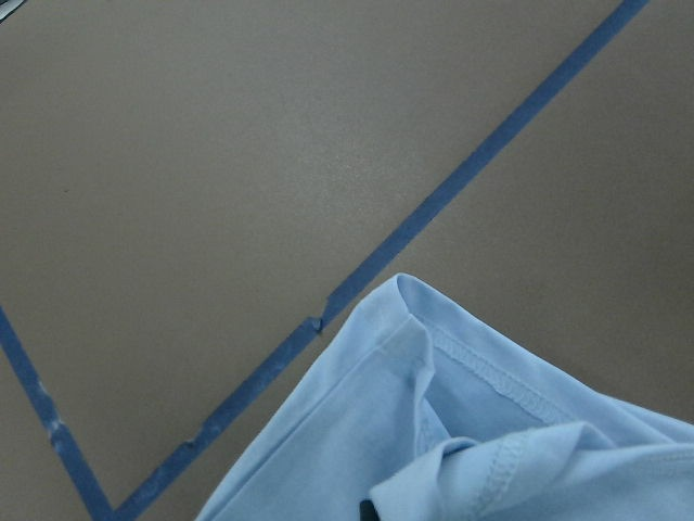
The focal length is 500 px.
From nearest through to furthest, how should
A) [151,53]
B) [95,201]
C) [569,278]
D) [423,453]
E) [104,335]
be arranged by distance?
[423,453] < [569,278] < [104,335] < [95,201] < [151,53]

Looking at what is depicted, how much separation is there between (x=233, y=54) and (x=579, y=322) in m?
0.26

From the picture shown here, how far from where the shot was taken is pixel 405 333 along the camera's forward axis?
19.9cm

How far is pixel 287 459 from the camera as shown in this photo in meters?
0.20

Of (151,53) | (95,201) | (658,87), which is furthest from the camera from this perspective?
(151,53)

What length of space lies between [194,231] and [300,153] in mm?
72

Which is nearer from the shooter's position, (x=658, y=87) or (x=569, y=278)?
(x=569, y=278)

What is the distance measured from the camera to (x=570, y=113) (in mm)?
240

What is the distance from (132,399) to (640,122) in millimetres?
271

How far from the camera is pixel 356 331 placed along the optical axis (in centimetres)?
20.7

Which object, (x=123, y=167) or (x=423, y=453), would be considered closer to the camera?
(x=423, y=453)

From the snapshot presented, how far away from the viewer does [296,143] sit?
0.28 meters

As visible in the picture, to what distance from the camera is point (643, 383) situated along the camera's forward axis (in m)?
0.19

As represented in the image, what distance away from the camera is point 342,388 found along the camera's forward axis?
198mm

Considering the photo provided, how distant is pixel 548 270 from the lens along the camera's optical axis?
8.36 inches

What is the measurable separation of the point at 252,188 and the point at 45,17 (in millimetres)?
281

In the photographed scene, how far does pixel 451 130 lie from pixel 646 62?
0.10 metres

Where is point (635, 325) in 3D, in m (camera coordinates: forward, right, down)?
(0.195, 0.112, 0.026)

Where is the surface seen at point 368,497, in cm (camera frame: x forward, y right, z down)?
(18.5, 0.7, 8.8)

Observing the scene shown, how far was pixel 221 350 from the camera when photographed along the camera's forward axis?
0.783ft

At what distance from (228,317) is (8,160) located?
0.22m

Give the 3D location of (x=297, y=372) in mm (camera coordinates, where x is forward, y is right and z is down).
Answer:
(223, -23, 51)

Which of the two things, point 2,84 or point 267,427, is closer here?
point 267,427
